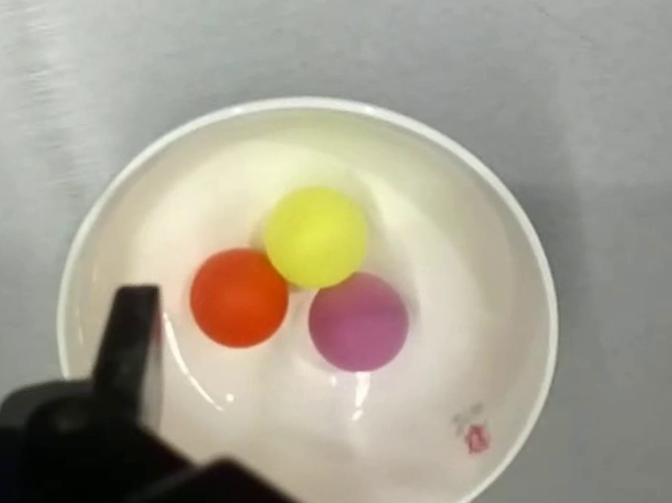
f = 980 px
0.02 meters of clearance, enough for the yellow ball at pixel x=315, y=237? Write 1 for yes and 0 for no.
0
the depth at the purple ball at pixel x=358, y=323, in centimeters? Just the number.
37.1
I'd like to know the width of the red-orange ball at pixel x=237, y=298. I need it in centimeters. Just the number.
3.8
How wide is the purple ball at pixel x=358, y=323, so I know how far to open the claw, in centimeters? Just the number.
3.8
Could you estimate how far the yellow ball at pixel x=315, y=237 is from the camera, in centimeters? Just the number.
36.5
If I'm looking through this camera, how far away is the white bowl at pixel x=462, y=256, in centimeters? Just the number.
38.1
